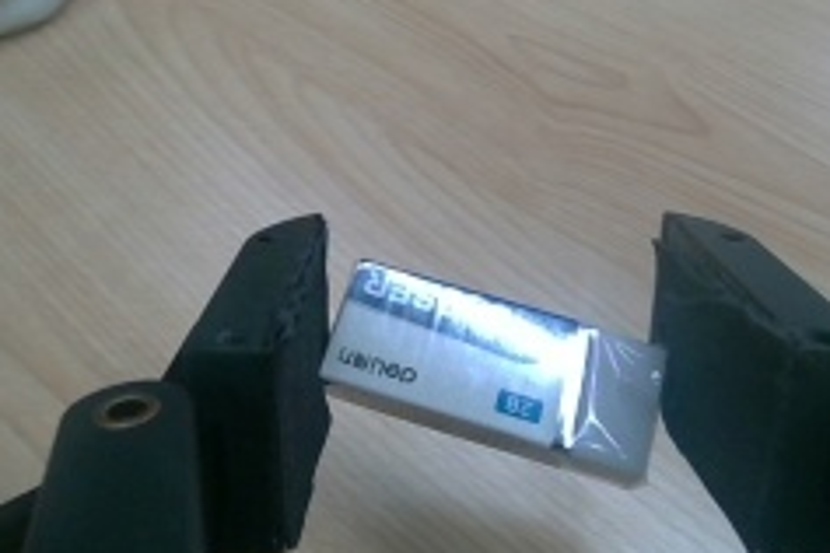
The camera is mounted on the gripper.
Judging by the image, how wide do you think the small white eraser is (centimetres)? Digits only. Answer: 1.5
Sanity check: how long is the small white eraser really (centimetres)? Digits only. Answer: 3.6
